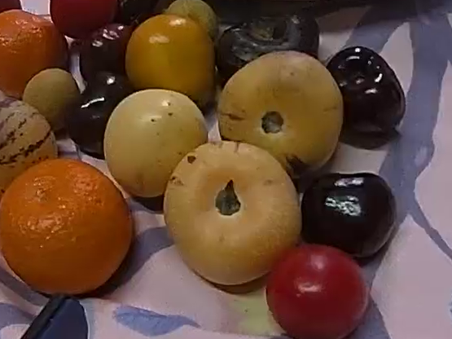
In the real world, how wide is the small red tomato at (318, 293)? (Unit: m) Roughly is fine. -> 0.03 m
If I'm looking through this camera, how far away is the small red tomato at (318, 293)? (Unit: m) Roughly is fine. -> 0.14 m
